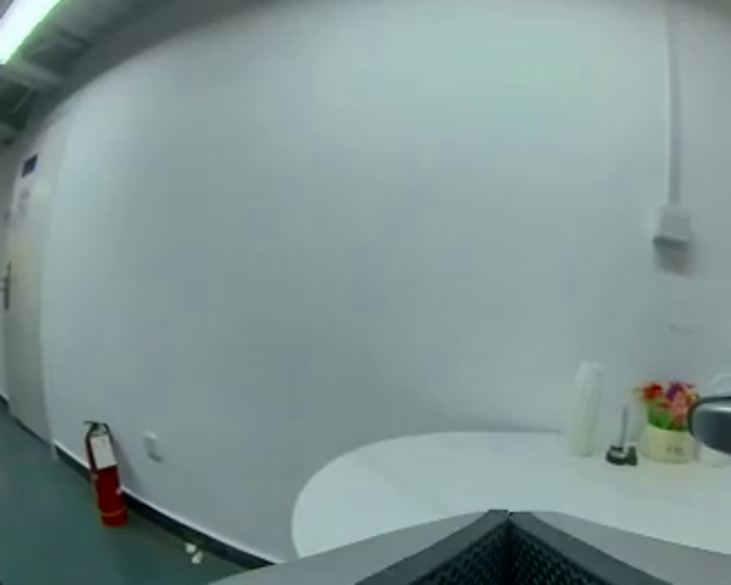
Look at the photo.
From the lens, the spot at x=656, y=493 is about 36.9 centimeters away.
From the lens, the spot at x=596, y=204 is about 68.3 centimeters away.
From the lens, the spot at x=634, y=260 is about 63.3 centimeters away.
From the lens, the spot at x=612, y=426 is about 60.9 centimeters away.
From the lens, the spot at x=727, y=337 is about 50.0 centimeters away.
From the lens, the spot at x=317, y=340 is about 98.2 centimeters away.
